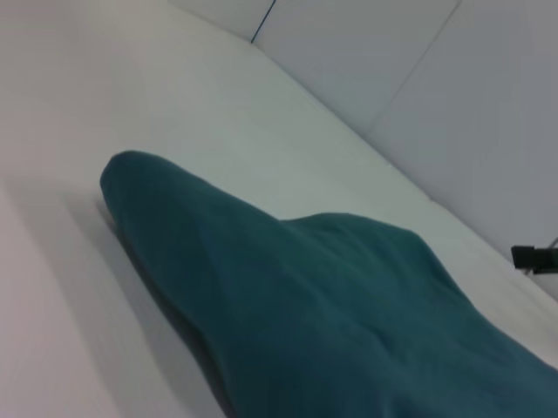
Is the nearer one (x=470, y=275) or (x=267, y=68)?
(x=470, y=275)

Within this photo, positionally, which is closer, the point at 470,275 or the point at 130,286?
the point at 130,286

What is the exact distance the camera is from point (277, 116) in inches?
30.59

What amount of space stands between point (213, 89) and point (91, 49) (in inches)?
7.06

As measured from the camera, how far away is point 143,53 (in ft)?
2.124

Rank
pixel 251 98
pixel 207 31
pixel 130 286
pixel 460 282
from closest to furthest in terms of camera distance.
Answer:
pixel 130 286
pixel 460 282
pixel 251 98
pixel 207 31

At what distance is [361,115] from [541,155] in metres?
0.336

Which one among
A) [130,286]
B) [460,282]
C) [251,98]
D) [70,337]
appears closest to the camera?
[70,337]

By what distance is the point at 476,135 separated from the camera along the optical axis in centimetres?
89.3

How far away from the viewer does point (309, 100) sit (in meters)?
1.040

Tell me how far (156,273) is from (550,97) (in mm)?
770

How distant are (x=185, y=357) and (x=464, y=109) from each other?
0.793 m

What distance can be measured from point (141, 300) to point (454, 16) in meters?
0.857

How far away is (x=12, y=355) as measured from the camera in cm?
19.8

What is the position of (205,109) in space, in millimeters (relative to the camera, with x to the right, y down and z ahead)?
(-76, -117, 600)

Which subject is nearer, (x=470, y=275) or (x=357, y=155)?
(x=470, y=275)

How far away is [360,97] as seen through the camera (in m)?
1.041

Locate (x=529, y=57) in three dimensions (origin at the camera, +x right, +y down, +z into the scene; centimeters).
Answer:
(40.5, -24.5, 84.7)

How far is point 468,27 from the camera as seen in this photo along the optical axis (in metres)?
0.912

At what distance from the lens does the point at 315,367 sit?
0.210 metres

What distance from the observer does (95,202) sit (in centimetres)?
31.6

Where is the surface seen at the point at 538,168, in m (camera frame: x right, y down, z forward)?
(0.410, -0.068, 0.829)

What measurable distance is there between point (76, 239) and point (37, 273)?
3.8 cm
